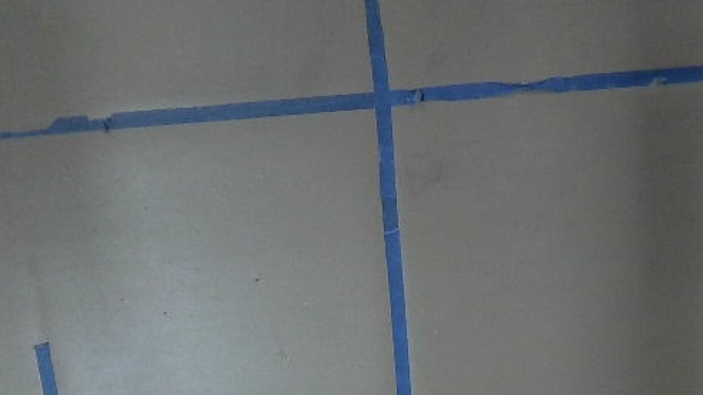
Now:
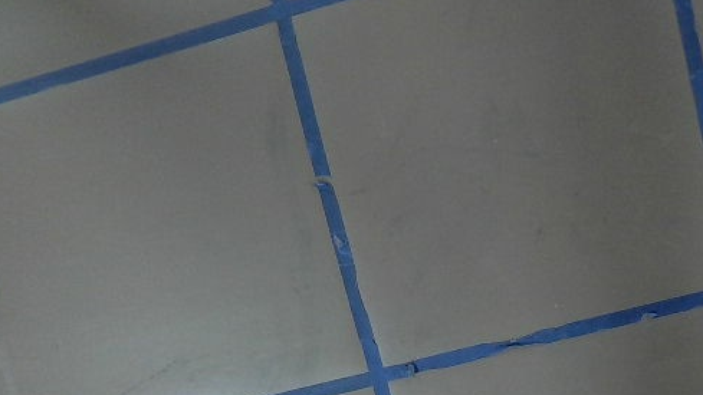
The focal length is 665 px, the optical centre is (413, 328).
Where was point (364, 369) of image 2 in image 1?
[369, 89]
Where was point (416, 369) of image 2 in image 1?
[422, 98]
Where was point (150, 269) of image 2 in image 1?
out of view
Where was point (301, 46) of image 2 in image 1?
out of view
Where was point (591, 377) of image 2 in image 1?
[592, 134]
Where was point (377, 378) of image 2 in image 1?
[381, 100]
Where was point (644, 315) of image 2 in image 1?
[655, 79]
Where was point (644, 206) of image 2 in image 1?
out of view
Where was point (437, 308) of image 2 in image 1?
[454, 35]
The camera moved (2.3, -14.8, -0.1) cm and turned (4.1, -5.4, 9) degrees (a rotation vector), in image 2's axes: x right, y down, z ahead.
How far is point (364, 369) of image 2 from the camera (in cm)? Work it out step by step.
In image 1: (369, 89)
Lens distortion: small
With the camera's turn undone = (369, 89) rotated by (-4.1, 5.4, -9) degrees = (400, 147)
Disparity in y = 147 - 369 = -222 px
Pixels from centre = 147 - 328 = -181 px
Depth = (focal length * move down - pixels from centre * move ahead) / disparity = (665 * (-14.8) - (-181) * (-0.1)) / (-222) = (-9842 - 18.1) / (-222) = -9860.1 / (-222) = 44.4 cm
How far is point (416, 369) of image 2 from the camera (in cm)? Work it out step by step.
In image 1: (422, 98)
Lens distortion: small
With the camera's turn undone = (422, 98) rotated by (-4.1, 5.4, -9) degrees = (452, 146)
Disparity in y = 146 - 369 = -223 px
Pixels from centre = 146 - 328 = -182 px
Depth = (focal length * move down - pixels from centre * move ahead) / disparity = (665 * (-14.8) - (-182) * (-0.1)) / (-223) = (-9842 - 18.2) / (-223) = -9860.2 / (-223) = 44.2 cm
